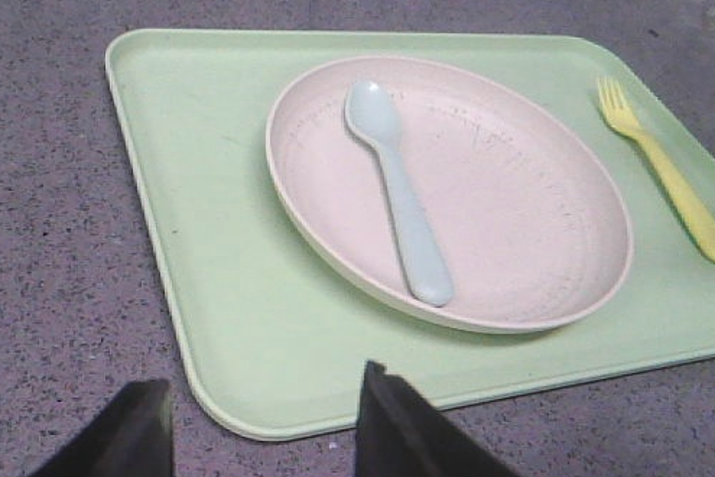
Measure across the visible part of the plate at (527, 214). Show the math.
True size ≈ 19.4 cm
Opposite edges: (268, 114), (625, 276)
Size in the image = √((625 - 268)² + (276 - 114)²) = 392 px
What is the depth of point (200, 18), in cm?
47.3
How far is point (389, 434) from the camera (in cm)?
10.0
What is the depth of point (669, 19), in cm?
62.2
